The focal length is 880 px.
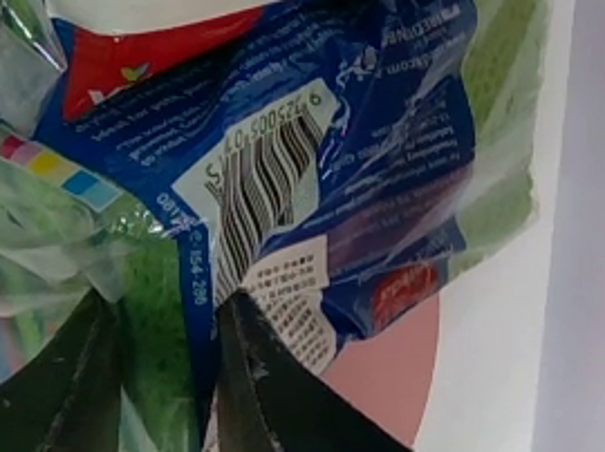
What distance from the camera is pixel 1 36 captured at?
0.347 feet

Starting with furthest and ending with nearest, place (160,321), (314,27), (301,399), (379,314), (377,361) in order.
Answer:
(377,361) → (379,314) → (314,27) → (160,321) → (301,399)

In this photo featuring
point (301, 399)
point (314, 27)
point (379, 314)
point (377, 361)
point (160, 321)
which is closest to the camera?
point (301, 399)

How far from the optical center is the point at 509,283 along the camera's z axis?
1.561 ft

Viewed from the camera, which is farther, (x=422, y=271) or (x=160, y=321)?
(x=422, y=271)

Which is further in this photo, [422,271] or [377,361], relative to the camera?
[377,361]

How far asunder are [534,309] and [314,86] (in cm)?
41.3

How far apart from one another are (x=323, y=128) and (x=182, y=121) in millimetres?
25

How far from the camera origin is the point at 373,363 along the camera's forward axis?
1.052ft

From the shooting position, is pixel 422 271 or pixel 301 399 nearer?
pixel 301 399

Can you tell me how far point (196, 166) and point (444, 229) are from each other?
3.01 inches

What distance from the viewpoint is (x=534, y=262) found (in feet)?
1.63

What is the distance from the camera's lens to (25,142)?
119 mm

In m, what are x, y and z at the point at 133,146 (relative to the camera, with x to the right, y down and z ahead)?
(-0.023, -0.011, 0.116)

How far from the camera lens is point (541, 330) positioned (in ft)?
1.77

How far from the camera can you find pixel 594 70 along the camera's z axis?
461mm

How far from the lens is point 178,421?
0.413ft

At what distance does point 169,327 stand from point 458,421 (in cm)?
38.1

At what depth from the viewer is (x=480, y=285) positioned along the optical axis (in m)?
0.45

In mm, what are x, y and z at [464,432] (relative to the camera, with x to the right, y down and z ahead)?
(85, 110, 488)

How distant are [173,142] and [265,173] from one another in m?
0.02

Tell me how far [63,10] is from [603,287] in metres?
0.46

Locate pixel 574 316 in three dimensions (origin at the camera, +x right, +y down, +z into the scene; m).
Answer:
(0.154, 0.051, 0.531)
